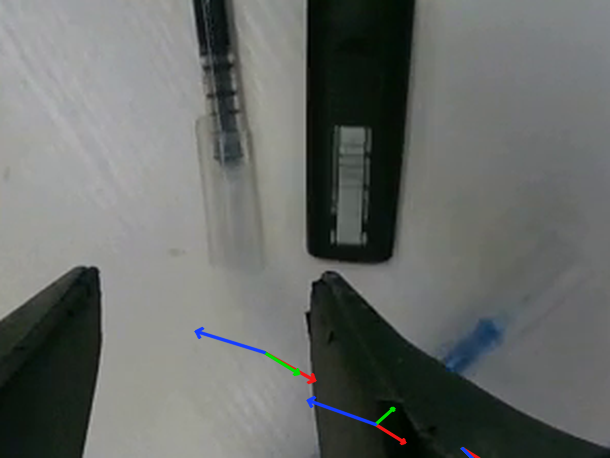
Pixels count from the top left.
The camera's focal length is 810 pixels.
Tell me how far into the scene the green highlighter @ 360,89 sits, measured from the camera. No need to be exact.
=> around 21 centimeters
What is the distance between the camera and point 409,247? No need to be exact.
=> around 23 centimeters
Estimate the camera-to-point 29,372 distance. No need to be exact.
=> around 10 centimeters
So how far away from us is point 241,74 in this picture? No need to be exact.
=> around 23 centimeters
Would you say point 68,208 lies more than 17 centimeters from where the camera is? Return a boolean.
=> true
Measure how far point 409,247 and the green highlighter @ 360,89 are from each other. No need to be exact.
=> around 5 centimeters
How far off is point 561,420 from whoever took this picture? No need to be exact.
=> around 24 centimeters
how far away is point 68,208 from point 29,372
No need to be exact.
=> around 15 centimeters
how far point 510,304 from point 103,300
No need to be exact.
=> around 12 centimeters
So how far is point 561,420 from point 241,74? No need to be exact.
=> around 13 centimeters
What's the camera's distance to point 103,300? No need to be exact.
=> around 25 centimeters
